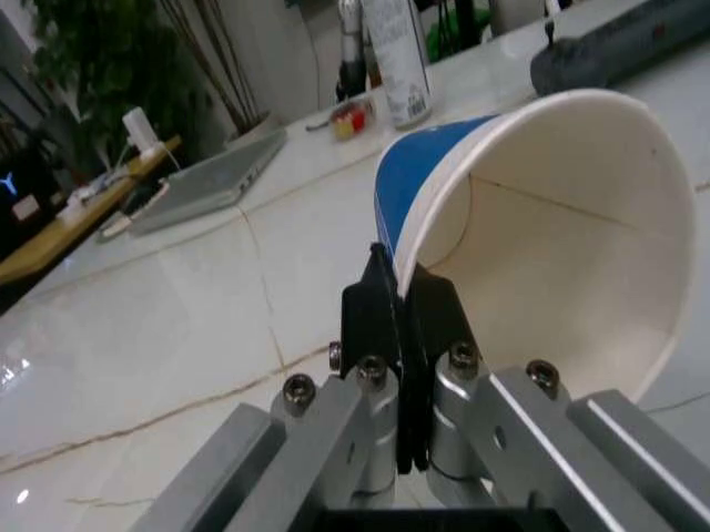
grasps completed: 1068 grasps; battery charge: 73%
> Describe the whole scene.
A metal gripper reaches over a glossy white surface with brownish veins or lines, its black fingertips at the rim of a paper cup. Farther back are a thin grey laptop, a can and some other small items, with a leafy plant and a wooden shelf or table at the upper left. The view is tilted.
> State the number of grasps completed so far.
So far, 1068 grasps have been completed.
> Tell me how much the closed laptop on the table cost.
The photo doesn't show what the laptop cost, so I can't tell.
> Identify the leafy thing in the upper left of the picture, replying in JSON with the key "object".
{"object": "green plant"}
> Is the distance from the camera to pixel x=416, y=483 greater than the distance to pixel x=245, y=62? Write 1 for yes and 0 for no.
0
